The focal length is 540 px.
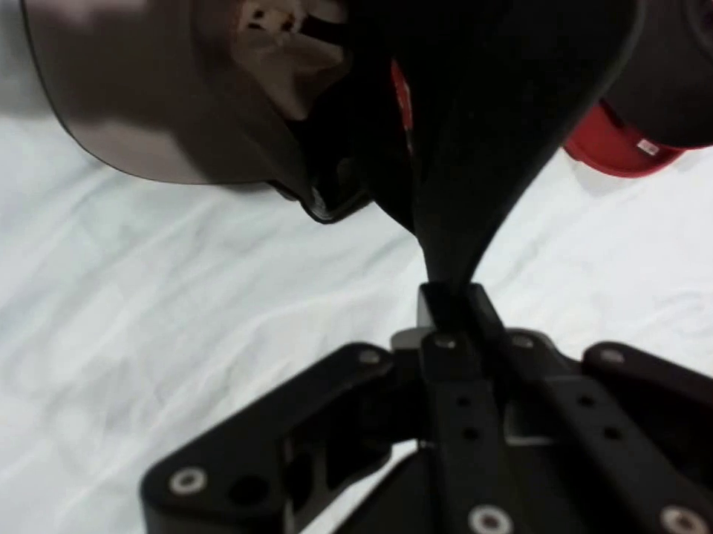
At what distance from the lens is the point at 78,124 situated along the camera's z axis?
0.279 m

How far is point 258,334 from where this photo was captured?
41.9 cm

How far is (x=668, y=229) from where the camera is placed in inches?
25.38

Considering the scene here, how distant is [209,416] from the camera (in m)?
0.431

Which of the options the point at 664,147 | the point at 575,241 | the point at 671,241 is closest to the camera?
the point at 664,147

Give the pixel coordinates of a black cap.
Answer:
[519,81]

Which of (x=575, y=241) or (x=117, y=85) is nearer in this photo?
(x=117, y=85)

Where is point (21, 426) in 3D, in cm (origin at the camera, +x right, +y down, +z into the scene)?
(-22.0, 10.5, 35.8)

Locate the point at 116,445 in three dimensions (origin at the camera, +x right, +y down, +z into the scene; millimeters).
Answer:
(-177, 131, 401)

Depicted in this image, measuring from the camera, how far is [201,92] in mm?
301

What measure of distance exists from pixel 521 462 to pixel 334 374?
0.041m

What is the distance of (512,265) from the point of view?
0.533 meters

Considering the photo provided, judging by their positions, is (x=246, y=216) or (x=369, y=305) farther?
(x=369, y=305)

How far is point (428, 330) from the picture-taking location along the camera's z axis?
0.460ft

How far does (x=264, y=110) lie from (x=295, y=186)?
0.050 meters

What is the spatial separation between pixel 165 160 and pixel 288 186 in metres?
0.078

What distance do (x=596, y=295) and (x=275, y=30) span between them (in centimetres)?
48.5

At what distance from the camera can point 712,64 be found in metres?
0.437
